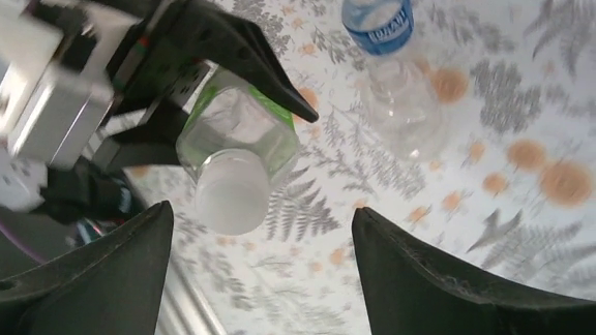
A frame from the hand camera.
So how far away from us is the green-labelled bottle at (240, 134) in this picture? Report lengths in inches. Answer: 8.2
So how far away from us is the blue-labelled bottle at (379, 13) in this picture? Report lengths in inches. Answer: 14.1
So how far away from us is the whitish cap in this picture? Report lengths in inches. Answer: 6.7
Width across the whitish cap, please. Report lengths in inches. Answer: 1.2
